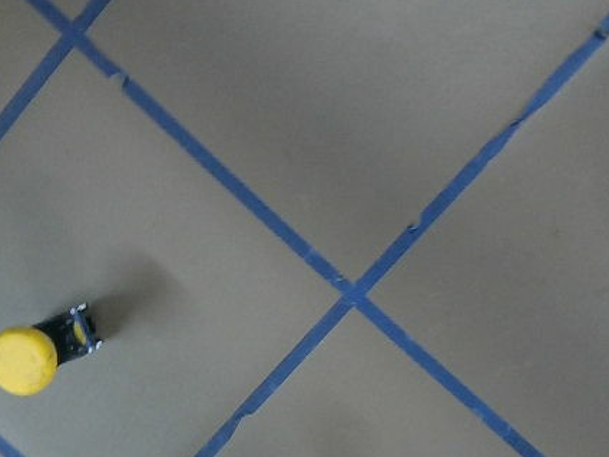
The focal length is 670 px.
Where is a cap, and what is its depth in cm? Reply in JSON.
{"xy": [22, 360], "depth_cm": 36.7}
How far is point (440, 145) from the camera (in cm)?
41.2
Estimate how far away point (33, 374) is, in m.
0.367
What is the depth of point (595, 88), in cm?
40.2
